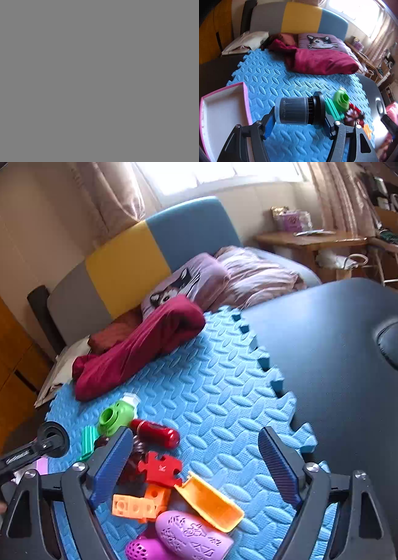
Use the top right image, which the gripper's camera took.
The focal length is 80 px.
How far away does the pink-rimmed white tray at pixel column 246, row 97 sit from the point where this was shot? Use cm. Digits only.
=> 13.7
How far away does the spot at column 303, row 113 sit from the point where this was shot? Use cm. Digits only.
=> 9.0
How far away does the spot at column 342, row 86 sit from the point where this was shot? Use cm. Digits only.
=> 25.2
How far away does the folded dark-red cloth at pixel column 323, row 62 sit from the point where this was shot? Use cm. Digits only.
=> 25.2
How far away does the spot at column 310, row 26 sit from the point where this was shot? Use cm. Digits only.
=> 59.0
